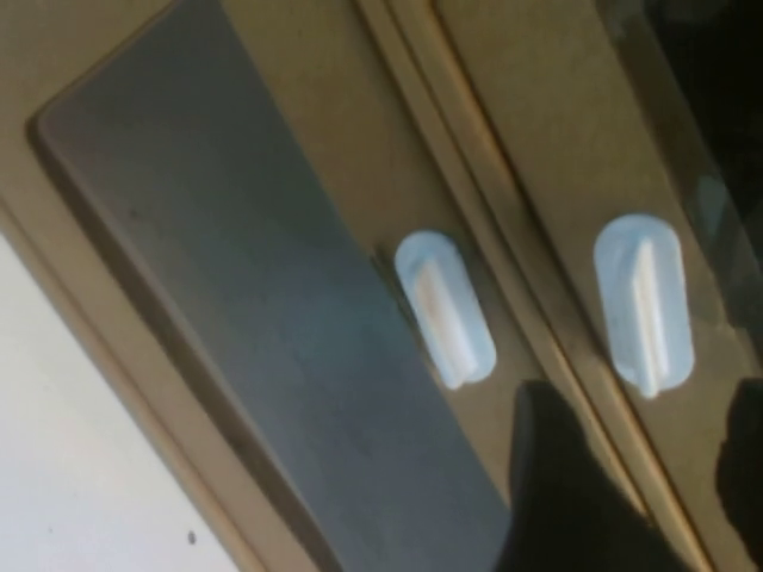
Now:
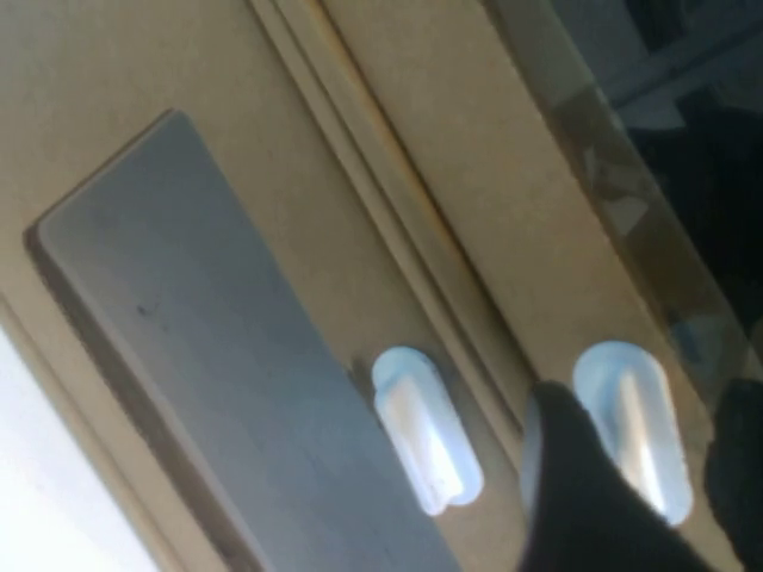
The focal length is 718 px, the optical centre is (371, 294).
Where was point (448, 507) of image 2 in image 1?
[464, 383]
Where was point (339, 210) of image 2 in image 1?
[371, 92]
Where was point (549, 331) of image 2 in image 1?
[573, 209]
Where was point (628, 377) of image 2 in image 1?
[647, 248]
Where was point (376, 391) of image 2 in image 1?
[399, 274]
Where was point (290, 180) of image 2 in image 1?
[321, 62]
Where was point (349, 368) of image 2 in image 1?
[372, 254]
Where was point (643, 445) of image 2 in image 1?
[655, 311]
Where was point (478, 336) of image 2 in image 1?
[504, 216]
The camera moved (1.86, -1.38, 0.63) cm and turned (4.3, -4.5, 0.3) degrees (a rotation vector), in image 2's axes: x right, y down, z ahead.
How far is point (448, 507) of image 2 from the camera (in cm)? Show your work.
Same point in image 1: (464, 383)
Lens distortion: small
Corrected for the turn = (464, 383) rotated by (-4.3, 4.5, -0.3) degrees = (524, 439)
Disparity in x = 524 − 448 = 76 px
Pixels from centre = 524 − 371 = 153 px
Depth = (focal length × move right − pixels from centre × move ahead) / disparity = (718 × 1.86 − 153 × 0.63) / 76 = (1335.48 − 96.39) / 76 = 1239.09 / 76 = 16.3 cm
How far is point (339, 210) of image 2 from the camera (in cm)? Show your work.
Same point in image 1: (371, 92)
Lens distortion: small
Corrected for the turn = (371, 92) rotated by (-4.3, 4.5, -0.3) degrees = (426, 148)
Disparity in x = 426 − 339 = 87 px
Pixels from centre = 426 − 371 = 55 px
Depth = (focal length × move right − pixels from centre × move ahead) / disparity = (718 × 1.86 − 55 × 0.63) / 87 = (1335.48 − 34.65) / 87 = 1300.83 / 87 = 15.0 cm
